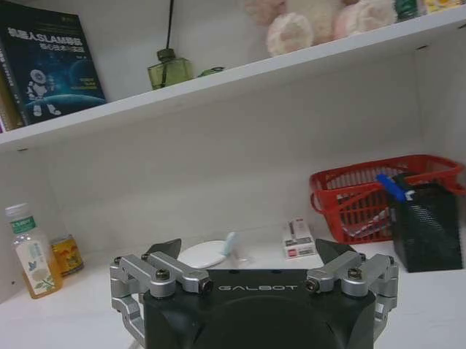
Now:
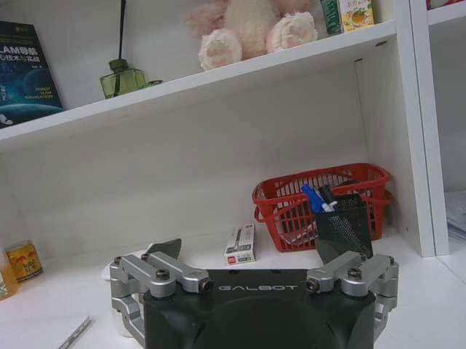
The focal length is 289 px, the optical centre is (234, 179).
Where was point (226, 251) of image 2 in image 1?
[285, 244]
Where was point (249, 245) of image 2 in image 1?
[308, 238]
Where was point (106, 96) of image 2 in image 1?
[153, 87]
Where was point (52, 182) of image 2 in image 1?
[90, 175]
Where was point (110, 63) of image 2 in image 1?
[158, 52]
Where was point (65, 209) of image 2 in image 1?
[103, 203]
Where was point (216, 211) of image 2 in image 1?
[262, 205]
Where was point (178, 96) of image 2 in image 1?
[243, 83]
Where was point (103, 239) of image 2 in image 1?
[142, 234]
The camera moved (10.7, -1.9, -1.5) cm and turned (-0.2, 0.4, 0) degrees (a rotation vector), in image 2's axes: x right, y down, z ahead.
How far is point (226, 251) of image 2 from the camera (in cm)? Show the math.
Match in image 1: (285, 244)
Lens distortion: small
With the camera's turn undone = (285, 244) rotated by (0.2, -0.4, 0) degrees = (283, 243)
Parallax in x = 283 - 226 = 57 px
Pixels from centre = 283 - 234 = 49 px
Depth = (focal length * move right - pixels from centre * move ahead) / parallax = (289 * 10.7 - 49 * (-1.5)) / 57 = (3092.3 - (-73.5)) / 57 = 3165.8 / 57 = 55.5 cm
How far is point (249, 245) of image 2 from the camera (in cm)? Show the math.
Match in image 1: (308, 238)
Lens distortion: small
With the camera's turn undone = (308, 238) rotated by (0.2, -0.4, 0) degrees = (306, 237)
Parallax in x = 306 - 249 = 57 px
Pixels from centre = 306 - 234 = 72 px
Depth = (focal length * move right - pixels from centre * move ahead) / parallax = (289 * 10.7 - 72 * (-1.5)) / 57 = (3092.3 - (-108)) / 57 = 3200.3 / 57 = 56.1 cm
